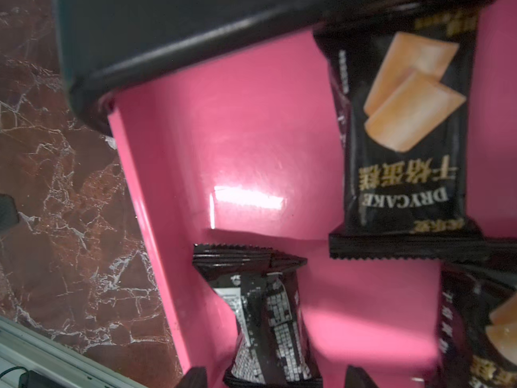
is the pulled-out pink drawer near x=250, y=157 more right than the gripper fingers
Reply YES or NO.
NO
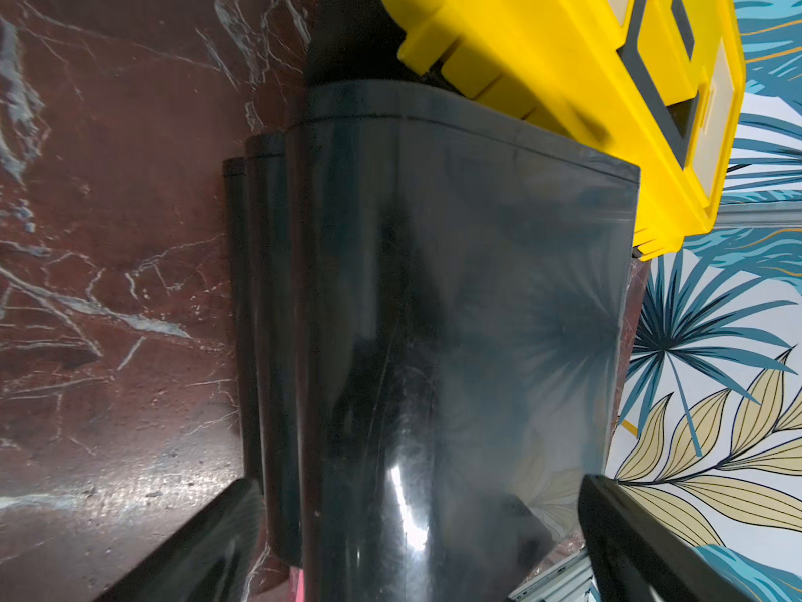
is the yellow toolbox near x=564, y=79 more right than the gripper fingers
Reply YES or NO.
YES
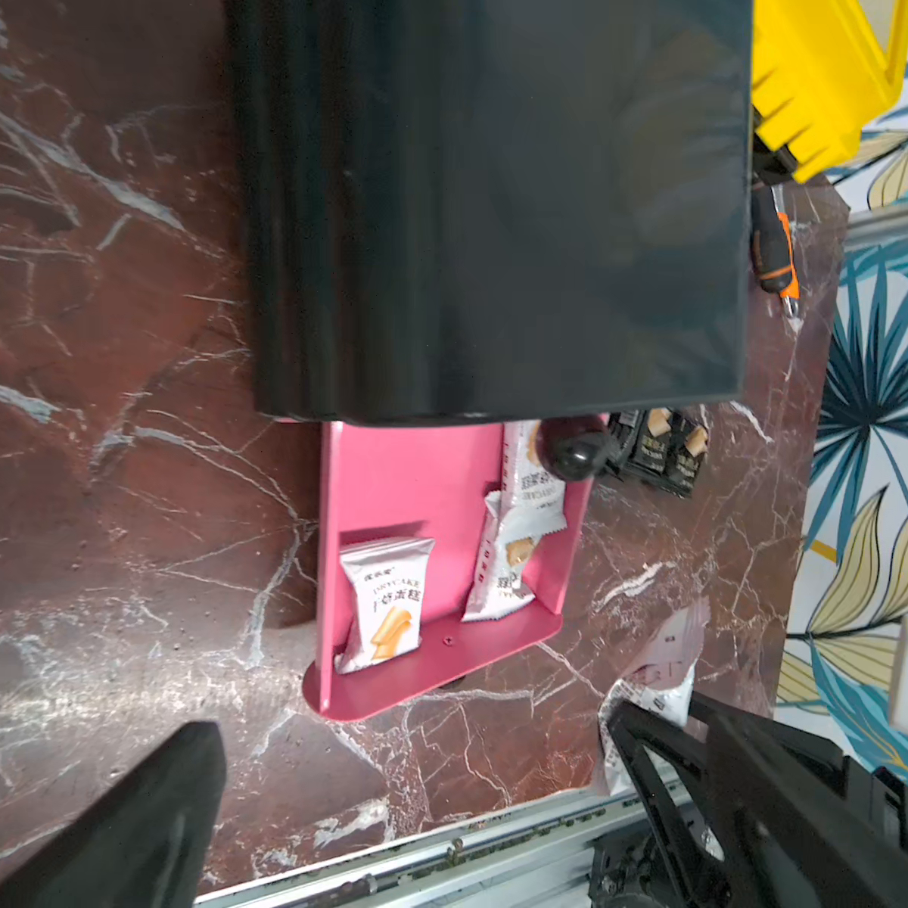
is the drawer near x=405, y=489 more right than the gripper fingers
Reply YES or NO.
NO
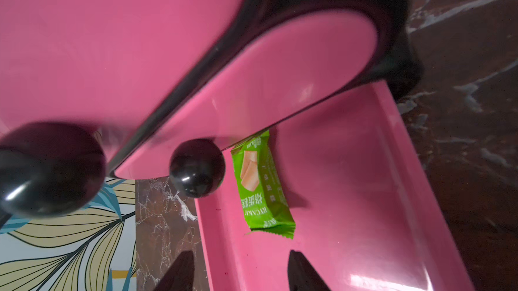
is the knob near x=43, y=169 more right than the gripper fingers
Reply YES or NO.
NO
